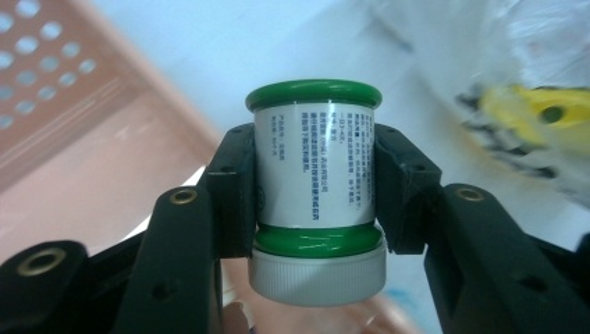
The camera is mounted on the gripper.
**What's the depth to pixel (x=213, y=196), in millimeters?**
80 millimeters

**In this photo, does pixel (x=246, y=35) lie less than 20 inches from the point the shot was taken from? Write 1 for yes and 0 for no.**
1

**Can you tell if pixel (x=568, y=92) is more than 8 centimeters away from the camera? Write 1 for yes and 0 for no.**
1

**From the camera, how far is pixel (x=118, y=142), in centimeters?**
21.2 centimeters

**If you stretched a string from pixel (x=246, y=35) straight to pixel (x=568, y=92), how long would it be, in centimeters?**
22.3 centimeters

